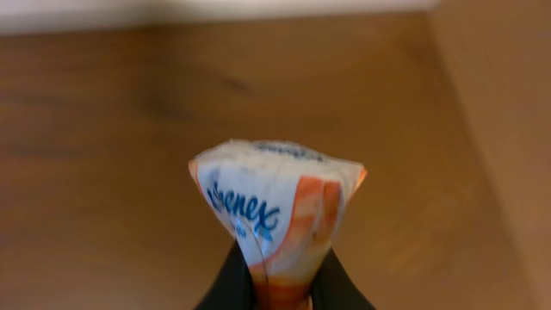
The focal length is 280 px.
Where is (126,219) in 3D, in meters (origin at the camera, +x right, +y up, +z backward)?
(-0.117, -0.052, -0.221)

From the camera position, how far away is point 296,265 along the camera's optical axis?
0.219 feet

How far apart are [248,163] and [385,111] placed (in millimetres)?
342

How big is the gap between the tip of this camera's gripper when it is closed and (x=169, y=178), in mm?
172

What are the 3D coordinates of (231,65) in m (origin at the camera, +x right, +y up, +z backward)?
(-0.043, 0.091, -0.287)

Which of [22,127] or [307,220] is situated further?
[22,127]

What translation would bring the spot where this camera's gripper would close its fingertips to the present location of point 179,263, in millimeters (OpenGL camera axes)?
(-78, -56, -137)

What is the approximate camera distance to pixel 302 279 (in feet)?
0.206

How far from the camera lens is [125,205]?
22.3 centimetres

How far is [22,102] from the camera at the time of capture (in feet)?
0.678

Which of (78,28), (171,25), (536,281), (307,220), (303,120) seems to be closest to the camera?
(307,220)

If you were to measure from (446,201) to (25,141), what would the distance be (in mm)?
476

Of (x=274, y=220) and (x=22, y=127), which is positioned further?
(x=22, y=127)

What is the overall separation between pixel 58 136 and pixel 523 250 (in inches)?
25.34

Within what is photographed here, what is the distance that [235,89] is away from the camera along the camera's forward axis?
284 millimetres

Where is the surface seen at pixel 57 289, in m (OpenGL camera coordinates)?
(-0.152, -0.096, -0.196)

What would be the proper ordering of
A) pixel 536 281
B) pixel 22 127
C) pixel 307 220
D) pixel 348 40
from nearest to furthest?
1. pixel 307 220
2. pixel 22 127
3. pixel 348 40
4. pixel 536 281

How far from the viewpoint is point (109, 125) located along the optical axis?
228mm

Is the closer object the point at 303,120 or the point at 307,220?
the point at 307,220

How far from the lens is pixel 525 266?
1.471 ft

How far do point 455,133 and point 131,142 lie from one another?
17.79 inches

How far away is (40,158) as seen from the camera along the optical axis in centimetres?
20.5

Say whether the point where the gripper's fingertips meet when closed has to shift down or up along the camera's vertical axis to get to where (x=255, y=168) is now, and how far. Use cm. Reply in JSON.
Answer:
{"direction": "up", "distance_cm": 3.1}

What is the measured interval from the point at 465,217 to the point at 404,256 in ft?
0.468

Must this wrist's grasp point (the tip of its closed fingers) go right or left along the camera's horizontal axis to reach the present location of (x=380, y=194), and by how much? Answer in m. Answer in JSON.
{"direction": "right", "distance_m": 0.133}

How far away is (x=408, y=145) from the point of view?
1.252 ft

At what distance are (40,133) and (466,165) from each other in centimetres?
52.8
